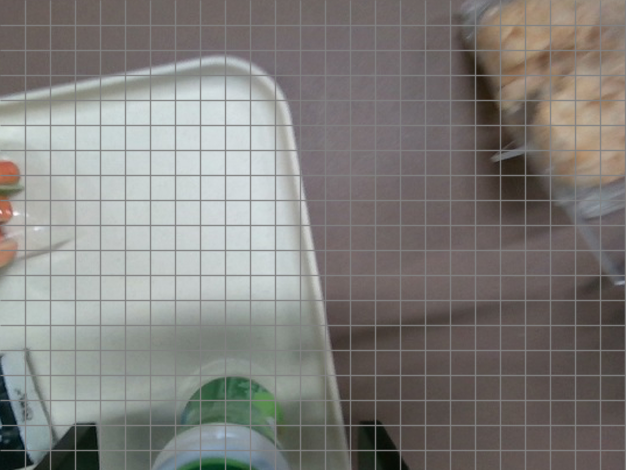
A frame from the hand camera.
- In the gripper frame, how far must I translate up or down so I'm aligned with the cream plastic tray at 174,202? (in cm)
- 8 centimeters up
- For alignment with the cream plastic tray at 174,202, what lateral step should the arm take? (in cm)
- 3 centimeters to the left
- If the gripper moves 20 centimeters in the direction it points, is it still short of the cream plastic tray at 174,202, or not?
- no
